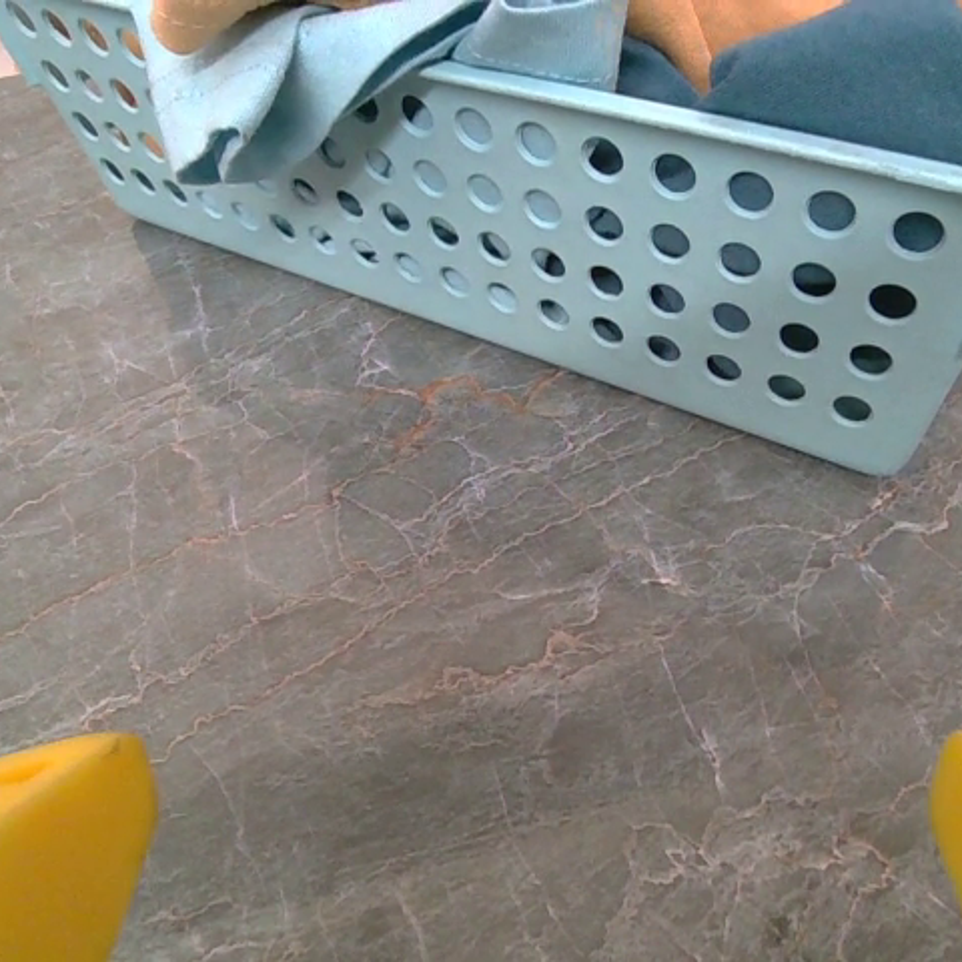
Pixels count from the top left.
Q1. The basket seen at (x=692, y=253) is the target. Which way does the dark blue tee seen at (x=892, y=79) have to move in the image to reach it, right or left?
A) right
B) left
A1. B

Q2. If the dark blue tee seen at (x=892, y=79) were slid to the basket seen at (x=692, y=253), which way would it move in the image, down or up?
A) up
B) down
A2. B

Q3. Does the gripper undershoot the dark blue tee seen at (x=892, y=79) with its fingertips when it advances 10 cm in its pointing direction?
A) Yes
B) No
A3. B

